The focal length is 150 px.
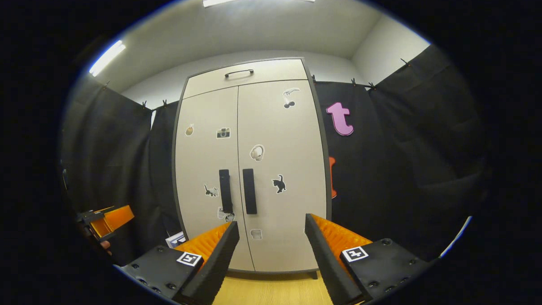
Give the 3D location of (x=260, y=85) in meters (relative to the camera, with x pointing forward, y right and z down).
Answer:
(0.487, -0.041, -0.288)

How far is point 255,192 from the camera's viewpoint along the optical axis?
425 millimetres

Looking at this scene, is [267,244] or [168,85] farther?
[168,85]

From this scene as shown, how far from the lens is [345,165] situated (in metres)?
0.935

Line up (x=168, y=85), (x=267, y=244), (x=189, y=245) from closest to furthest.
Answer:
(x=189, y=245)
(x=267, y=244)
(x=168, y=85)

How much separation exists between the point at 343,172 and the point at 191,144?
0.946 meters

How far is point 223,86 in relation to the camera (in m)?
0.501

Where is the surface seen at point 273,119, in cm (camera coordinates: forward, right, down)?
(45.5, 1.0, -12.2)

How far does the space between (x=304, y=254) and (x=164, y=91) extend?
2.058m

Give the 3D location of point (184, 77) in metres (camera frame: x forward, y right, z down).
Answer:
(1.363, -1.105, -1.121)

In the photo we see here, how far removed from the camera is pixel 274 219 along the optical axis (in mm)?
409

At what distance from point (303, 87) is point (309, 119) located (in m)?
0.150

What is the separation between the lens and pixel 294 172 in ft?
1.391

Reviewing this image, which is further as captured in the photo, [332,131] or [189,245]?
[332,131]

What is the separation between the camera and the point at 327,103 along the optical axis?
1.033 metres

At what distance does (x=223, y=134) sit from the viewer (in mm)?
465

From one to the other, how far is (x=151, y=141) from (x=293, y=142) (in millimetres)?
1260

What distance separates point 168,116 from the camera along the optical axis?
1.014m

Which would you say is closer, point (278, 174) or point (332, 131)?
point (278, 174)

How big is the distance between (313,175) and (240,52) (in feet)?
7.386

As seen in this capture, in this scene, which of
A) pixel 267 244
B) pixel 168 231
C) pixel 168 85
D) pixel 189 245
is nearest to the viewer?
pixel 189 245

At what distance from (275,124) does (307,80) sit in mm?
251

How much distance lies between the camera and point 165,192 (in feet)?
3.014
